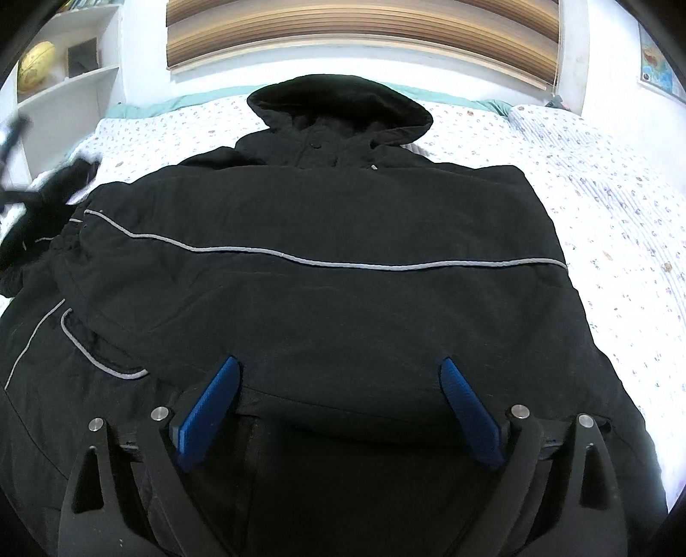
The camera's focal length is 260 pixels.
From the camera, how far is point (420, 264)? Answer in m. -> 0.145 m.
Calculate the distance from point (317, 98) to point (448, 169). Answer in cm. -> 26.4 cm.
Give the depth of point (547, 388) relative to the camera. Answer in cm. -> 9.1 cm.
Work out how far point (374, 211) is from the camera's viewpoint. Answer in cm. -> 17.6 cm.
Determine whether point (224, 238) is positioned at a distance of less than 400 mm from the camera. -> Yes.
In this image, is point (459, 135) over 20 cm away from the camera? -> Yes.
